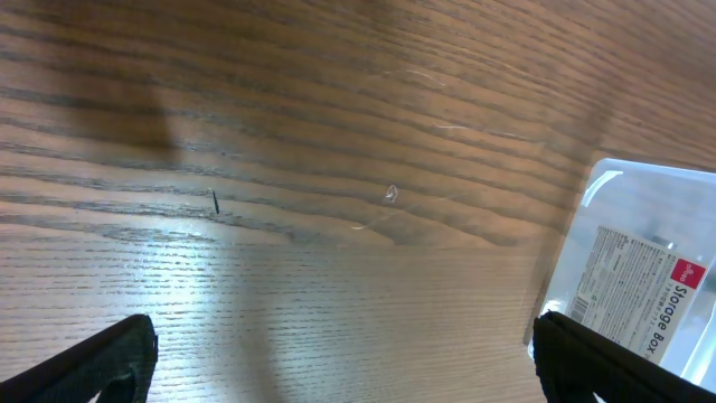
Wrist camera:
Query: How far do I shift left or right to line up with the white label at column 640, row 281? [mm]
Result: 159 millimeters to the right
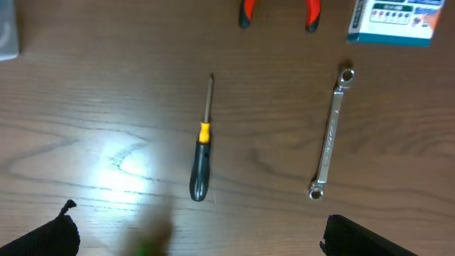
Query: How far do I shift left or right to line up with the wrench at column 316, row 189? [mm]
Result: 149 millimeters to the right
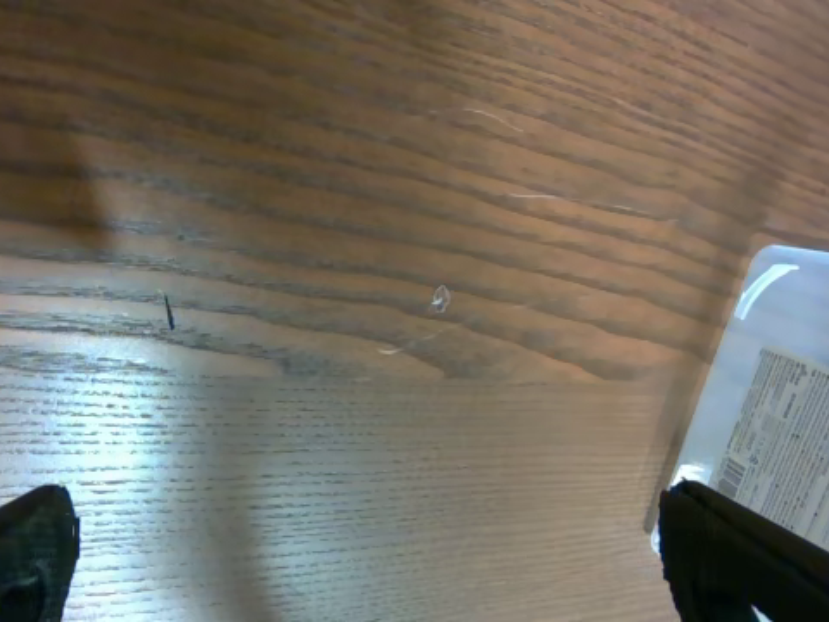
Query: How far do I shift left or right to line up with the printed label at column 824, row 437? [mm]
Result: 164 millimeters to the right
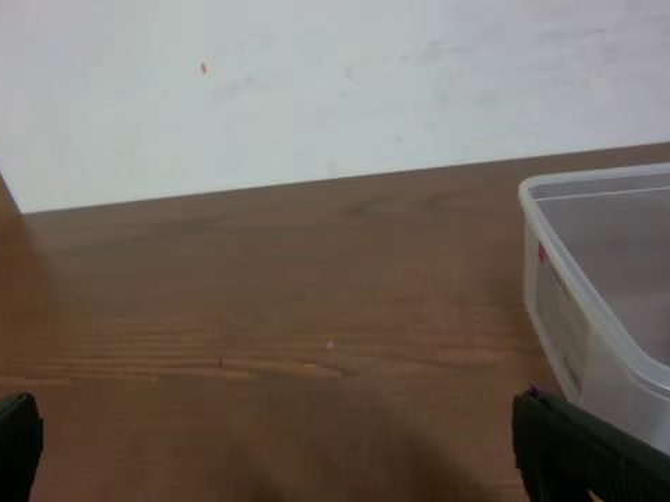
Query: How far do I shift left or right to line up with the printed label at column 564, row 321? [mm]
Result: 144 millimeters to the right
